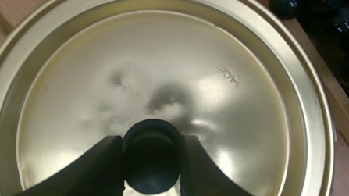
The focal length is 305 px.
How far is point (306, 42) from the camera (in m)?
0.196
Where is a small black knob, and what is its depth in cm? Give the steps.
Pixel: (151, 157)
Opposite edges: (151, 119), (151, 194)
Size in the image = 194 − 119 = 75 px
Actual size ≈ 3.1 cm
Distance from the camera = focal length × actual size ÷ size in the image = 305 × 3.1 ÷ 75 = 12.6 cm
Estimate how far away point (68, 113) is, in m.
0.147
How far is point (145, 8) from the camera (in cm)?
15.0
